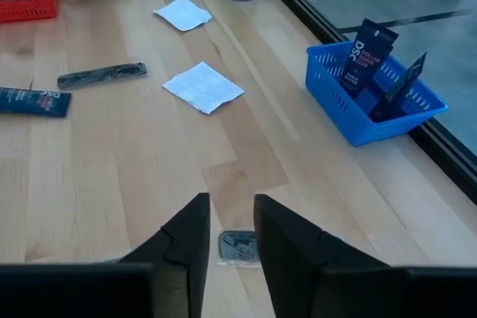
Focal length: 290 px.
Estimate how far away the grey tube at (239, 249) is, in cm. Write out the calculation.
Actual span ≈ 3.5 cm
Edge pixels: (239, 230), (239, 266)
Apparent span = 266 − 230 = 36 px
Depth = focal length × actual span / apparent span = 290 × 3.5 / 36 = 28.2 cm
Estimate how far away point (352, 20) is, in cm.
218.0
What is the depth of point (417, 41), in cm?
207.8
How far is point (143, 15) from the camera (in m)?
0.530
